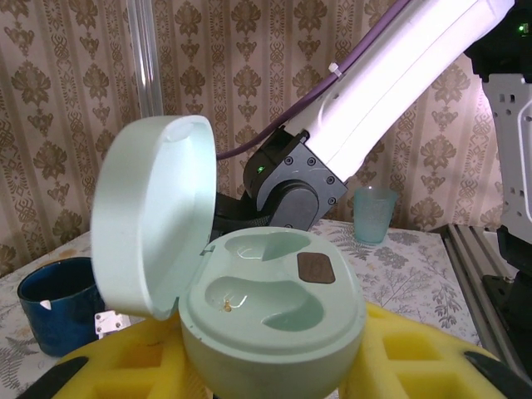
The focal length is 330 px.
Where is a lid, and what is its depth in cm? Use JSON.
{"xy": [135, 205], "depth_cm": 4.7}
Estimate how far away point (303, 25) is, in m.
0.67
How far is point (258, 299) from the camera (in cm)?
7.1
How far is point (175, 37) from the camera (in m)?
0.76
